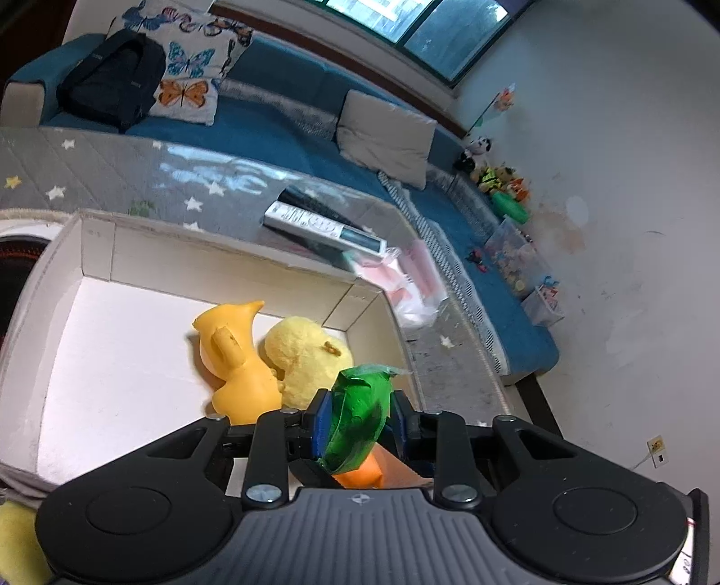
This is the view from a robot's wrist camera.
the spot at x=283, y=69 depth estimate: 4.2 feet
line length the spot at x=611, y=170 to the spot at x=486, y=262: 3.3 feet
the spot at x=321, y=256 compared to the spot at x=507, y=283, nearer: The spot at x=321, y=256
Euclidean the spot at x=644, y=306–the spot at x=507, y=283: 2.6 feet
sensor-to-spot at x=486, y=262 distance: 5.5 feet
